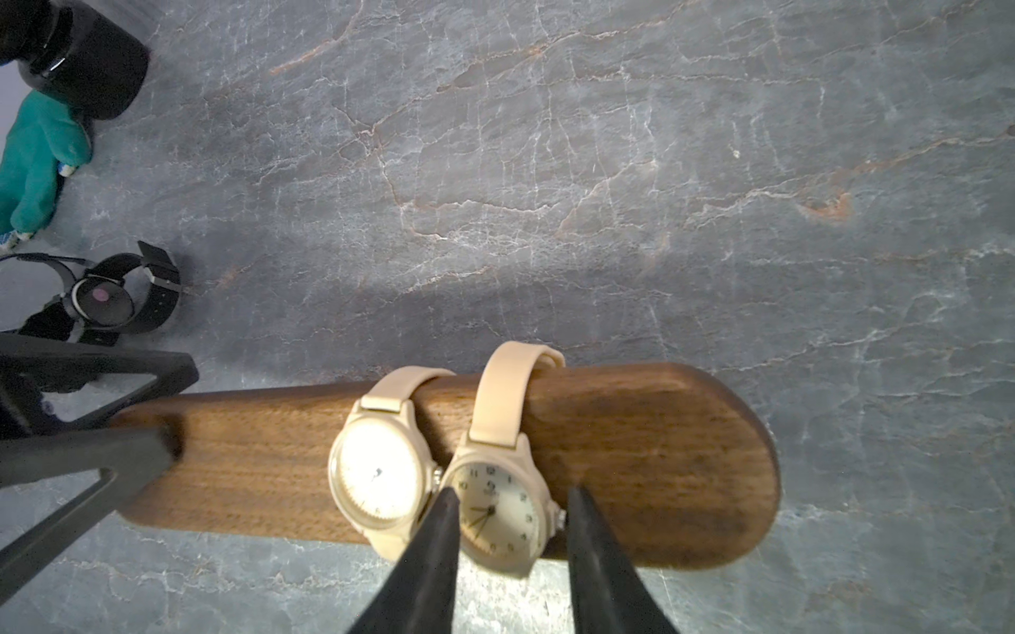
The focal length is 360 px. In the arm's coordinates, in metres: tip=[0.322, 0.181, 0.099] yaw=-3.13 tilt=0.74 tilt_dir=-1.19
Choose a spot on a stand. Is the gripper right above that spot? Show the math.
Stand: pixel (659, 439)
Where the gripper would land: (512, 510)
Offset right in the picture ≈ 0.038 m
Offset up in the picture ≈ 0.019 m
Picture right, in the arm's axes = (cos(yaw), sin(yaw)) = (cos(-3.13), sin(-3.13)) = (-1.000, -0.012)
Picture up, in the arm's axes = (-sin(yaw), cos(yaw)) = (0.012, -1.000)
Move = offset right × picture right + offset up × picture up = 0.038 × (-1.000, -0.012) + 0.019 × (0.012, -1.000) = (-0.038, -0.019) m
Goal = tip + move = (0.322, 0.181) + (-0.038, -0.019) = (0.284, 0.162) m
Distance to move = √((-0.038)² + (-0.019)²) = 0.042 m
Lined up (within 0.02 m)? 0.042 ≥ 0.02, so no
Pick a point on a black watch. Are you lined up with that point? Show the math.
Black watch: pixel (104, 298)
Where the gripper would land: (512, 510)
Offset right in the picture ≈ -0.351 m
Offset up in the picture ≈ 0.092 m
Picture right, in the arm's axes = (cos(yaw), sin(yaw)) = (cos(-3.13), sin(-3.13)) = (-1.000, -0.012)
Picture up, in the arm's axes = (-sin(yaw), cos(yaw)) = (0.012, -1.000)
Move = offset right × picture right + offset up × picture up = -0.351 × (-1.000, -0.012) + 0.092 × (0.012, -1.000) = (0.352, -0.088) m
Goal = tip + move = (0.322, 0.181) + (0.352, -0.088) = (0.674, 0.093) m
Distance to move = √(0.352² + (-0.088)²) = 0.363 m
Lined up (within 0.02 m)? 0.363 ≥ 0.02, so no
